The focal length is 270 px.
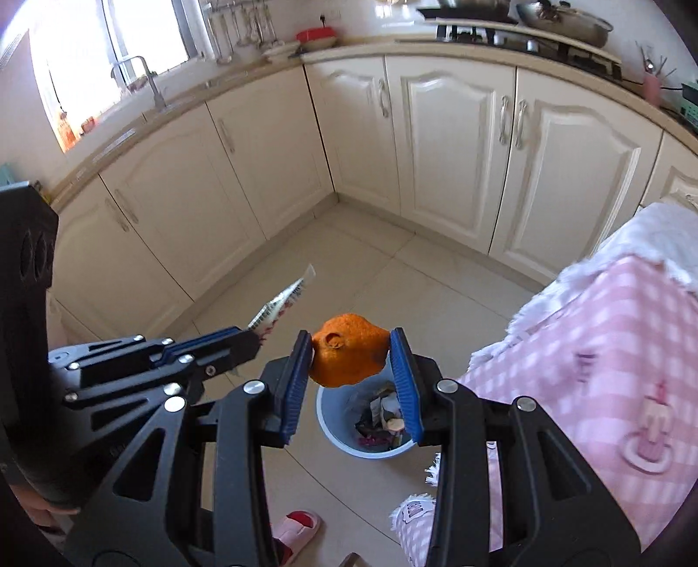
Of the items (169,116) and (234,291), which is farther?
(234,291)

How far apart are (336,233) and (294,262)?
0.786 feet

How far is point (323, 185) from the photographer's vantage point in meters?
1.277

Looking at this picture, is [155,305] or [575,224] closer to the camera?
[575,224]

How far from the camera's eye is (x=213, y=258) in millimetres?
998

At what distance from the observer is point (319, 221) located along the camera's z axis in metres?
1.332

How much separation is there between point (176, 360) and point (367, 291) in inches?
36.30

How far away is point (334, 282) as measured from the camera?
1059mm

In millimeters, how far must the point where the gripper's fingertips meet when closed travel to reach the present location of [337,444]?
433

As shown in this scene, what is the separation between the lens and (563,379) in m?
0.122

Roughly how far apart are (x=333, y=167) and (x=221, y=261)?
0.670 meters

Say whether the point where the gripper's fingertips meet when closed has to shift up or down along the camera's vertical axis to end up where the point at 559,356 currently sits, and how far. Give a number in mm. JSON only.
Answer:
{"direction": "down", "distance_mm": 21}

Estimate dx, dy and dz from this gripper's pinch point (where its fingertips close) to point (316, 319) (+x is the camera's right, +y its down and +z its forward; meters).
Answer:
(-0.122, 0.148, 0.830)

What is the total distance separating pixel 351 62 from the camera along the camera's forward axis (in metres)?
0.720

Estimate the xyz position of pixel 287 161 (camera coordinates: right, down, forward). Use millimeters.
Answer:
(-265, -455, 1056)

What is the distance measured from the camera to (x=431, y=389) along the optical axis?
78mm

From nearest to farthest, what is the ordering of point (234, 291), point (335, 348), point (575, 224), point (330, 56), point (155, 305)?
point (335, 348), point (575, 224), point (330, 56), point (155, 305), point (234, 291)

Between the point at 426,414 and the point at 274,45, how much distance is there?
1762 mm

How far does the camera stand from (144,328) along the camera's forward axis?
0.849m

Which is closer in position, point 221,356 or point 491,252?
point 221,356

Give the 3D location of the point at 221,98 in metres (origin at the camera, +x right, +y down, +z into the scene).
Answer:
(-0.442, -0.584, 0.713)

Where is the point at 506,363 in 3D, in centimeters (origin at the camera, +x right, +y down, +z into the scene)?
(14.1, 8.6, 20.3)

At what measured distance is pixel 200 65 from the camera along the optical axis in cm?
94.4

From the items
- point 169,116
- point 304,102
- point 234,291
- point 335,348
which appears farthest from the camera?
point 234,291

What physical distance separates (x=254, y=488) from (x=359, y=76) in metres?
0.999

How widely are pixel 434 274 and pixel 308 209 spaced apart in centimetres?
66.9

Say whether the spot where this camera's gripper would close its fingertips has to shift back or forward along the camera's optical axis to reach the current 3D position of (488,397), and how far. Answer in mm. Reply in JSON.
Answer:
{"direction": "forward", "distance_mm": 87}
